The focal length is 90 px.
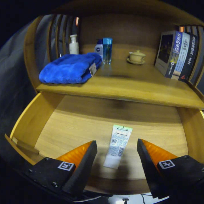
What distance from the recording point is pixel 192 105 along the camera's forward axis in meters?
0.16

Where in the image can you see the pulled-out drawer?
[32, 122]

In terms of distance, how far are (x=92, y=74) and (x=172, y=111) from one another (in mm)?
343

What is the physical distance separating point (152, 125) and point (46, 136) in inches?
14.03

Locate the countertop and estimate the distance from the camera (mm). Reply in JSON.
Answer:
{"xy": [131, 85], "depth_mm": 231}

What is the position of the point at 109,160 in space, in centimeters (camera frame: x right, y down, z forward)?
(1.1, 16.5, 18.5)

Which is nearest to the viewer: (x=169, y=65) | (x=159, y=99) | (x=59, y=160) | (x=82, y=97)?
(x=59, y=160)

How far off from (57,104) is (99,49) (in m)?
0.33

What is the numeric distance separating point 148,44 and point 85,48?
1.143 ft

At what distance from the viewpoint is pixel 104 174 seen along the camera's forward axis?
6.31 inches

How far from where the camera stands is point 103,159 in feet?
0.65

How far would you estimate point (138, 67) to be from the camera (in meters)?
0.35

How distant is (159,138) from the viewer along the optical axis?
218 millimetres

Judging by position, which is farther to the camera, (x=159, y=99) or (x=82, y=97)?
(x=82, y=97)

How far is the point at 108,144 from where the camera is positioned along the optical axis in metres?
0.23

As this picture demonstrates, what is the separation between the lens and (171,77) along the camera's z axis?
0.28 metres

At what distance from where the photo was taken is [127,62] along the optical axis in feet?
1.41

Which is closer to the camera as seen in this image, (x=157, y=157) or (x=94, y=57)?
(x=157, y=157)

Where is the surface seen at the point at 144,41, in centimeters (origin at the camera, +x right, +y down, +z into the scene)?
(20.0, -36.8, 34.3)
